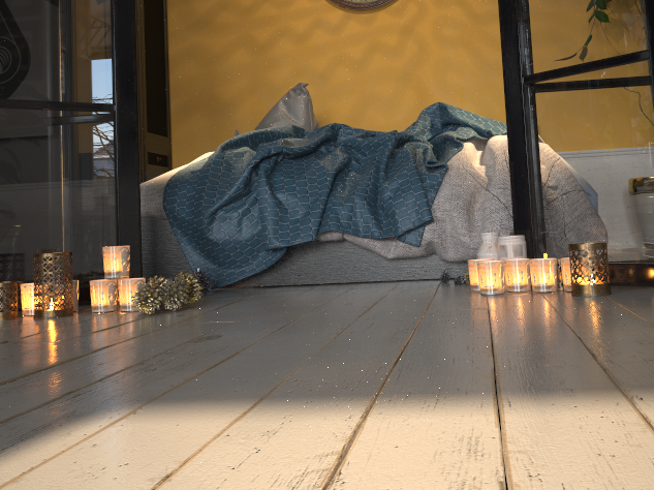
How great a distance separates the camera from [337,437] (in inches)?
40.1

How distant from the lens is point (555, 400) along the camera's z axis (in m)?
1.15

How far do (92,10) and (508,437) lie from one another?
2497mm

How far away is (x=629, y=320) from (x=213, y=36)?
441 centimetres

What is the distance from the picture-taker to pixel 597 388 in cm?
121

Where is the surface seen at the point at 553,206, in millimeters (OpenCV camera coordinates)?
(704, -120, 2831)

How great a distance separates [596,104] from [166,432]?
6.42 feet

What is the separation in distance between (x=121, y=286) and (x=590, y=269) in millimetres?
1348

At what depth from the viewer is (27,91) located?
2921 mm

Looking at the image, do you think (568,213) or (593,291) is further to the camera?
(568,213)

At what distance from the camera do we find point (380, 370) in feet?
4.78

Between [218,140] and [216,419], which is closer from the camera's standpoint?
[216,419]

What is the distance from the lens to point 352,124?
18.7ft

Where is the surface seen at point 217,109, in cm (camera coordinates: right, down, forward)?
(-70, -87, 583)

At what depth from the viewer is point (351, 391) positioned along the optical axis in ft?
4.24

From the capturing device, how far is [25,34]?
291 centimetres

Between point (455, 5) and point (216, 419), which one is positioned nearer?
point (216, 419)

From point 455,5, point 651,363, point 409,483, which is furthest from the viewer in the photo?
point 455,5

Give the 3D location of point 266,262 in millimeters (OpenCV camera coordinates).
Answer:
(-230, 61, 3510)

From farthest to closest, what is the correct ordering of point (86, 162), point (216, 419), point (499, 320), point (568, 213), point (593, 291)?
point (86, 162), point (568, 213), point (593, 291), point (499, 320), point (216, 419)

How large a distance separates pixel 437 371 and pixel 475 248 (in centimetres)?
192

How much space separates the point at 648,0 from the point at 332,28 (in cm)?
341

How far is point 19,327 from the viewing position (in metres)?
2.52
